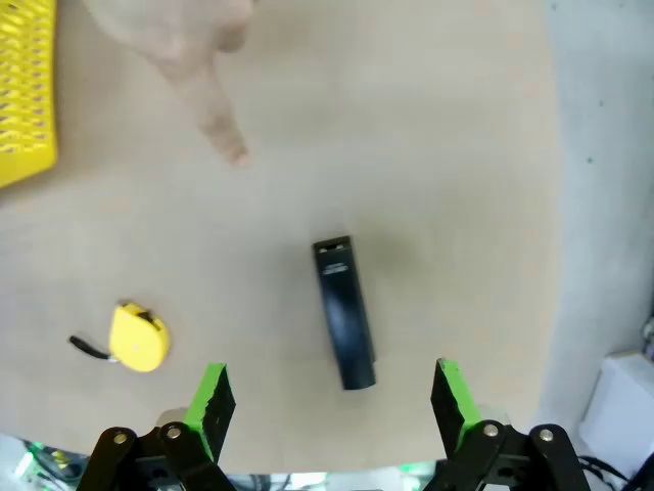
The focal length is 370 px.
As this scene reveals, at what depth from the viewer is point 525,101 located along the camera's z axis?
0.272 metres

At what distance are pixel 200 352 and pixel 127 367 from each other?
0.313 feet

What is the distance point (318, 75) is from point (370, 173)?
90mm

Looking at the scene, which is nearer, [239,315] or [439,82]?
[439,82]

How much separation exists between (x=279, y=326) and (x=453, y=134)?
223mm

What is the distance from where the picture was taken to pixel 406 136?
283mm

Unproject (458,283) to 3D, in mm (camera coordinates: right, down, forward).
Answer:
(115, 26, 315)

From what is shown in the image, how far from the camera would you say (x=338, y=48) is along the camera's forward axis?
265 mm

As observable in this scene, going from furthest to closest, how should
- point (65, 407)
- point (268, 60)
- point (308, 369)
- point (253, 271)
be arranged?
point (65, 407), point (308, 369), point (253, 271), point (268, 60)

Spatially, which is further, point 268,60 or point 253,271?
point 253,271

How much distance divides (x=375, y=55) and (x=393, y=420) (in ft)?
1.126

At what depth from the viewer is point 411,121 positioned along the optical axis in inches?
11.02

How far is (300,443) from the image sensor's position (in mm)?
364

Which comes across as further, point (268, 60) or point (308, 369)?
point (308, 369)

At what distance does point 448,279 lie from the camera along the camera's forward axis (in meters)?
0.314

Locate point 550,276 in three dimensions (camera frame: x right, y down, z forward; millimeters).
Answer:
(214, 21, 313)

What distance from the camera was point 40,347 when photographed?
342mm

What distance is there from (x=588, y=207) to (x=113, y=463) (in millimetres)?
1206

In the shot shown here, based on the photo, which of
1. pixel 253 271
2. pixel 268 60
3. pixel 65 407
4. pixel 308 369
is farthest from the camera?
pixel 65 407

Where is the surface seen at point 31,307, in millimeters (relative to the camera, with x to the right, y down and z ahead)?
(-343, 61, 329)

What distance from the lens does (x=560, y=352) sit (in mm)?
1048

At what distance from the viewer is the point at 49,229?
305mm

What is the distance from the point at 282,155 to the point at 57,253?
0.835ft
